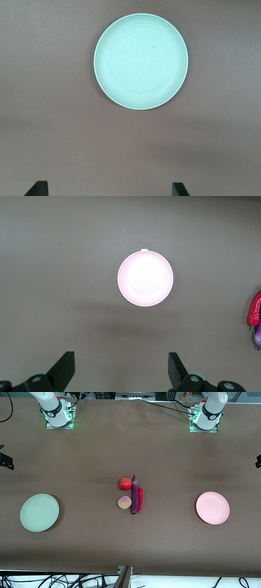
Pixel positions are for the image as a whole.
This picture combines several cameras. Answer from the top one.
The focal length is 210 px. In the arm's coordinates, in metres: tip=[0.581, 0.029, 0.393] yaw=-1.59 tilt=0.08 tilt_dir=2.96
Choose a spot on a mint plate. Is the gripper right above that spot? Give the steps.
Mint plate: pixel (141, 61)
Where the gripper would land: (121, 105)
Error right in the picture ≈ 0.048 m
Error up in the picture ≈ 0.107 m
Picture right, in the arm's axes = (cos(yaw), sin(yaw)) = (cos(-1.59), sin(-1.59)) = (-0.019, -1.000)
Picture up, in the arm's axes = (-sin(yaw), cos(yaw)) = (1.000, -0.019)
Move = error right × picture right + error up × picture up = 0.048 × (-0.019, -1.000) + 0.107 × (1.000, -0.019) = (0.106, -0.050) m
Goal = tip + move = (0.581, 0.029) + (0.106, -0.050) = (0.687, -0.021) m
Length of the move = √(0.106² + (-0.050)²) = 0.117 m
Lined up (within 0.02 m)? 0.117 ≥ 0.02, so no
